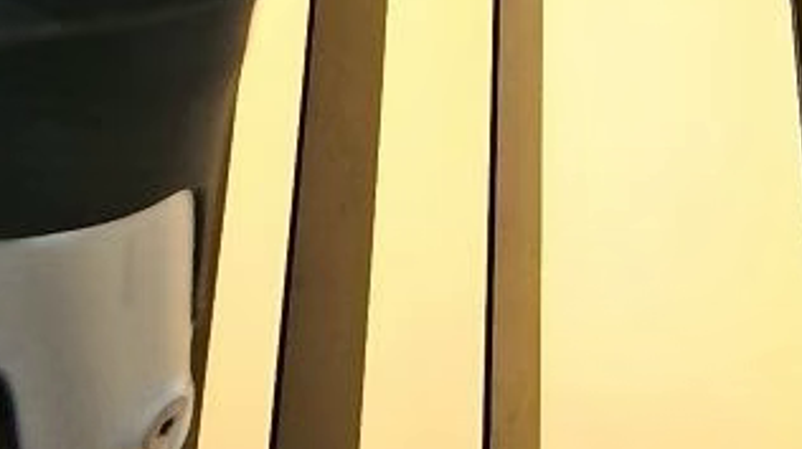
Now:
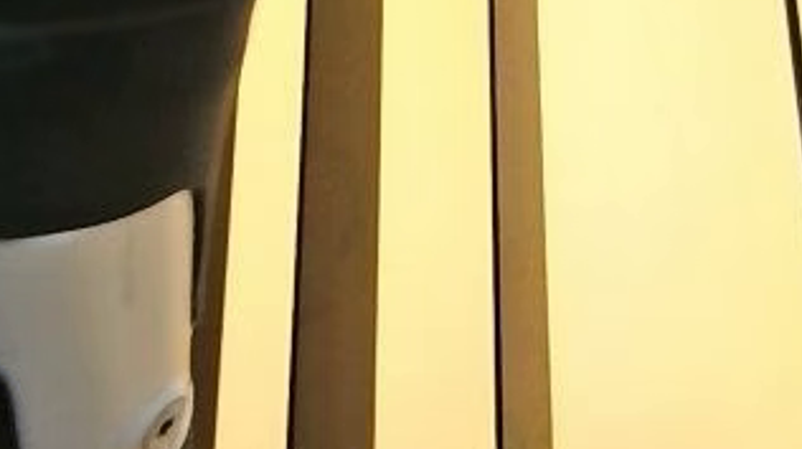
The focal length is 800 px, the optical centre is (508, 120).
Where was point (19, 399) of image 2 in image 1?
on the gripper
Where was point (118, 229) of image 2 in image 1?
on the gripper
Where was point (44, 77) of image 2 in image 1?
on the gripper
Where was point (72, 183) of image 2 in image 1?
on the gripper
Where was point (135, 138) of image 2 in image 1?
on the gripper
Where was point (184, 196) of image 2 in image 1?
on the gripper
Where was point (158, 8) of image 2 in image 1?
on the gripper
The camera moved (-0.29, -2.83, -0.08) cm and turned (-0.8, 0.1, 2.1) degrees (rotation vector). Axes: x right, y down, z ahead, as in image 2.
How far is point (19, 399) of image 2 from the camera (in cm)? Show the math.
Same point in image 1: it moves with the camera, so can't triangulate
Estimated depth ≈ 6.9 cm
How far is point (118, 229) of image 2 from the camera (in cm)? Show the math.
Same point in image 1: it moves with the camera, so can't triangulate
Estimated depth ≈ 6.9 cm
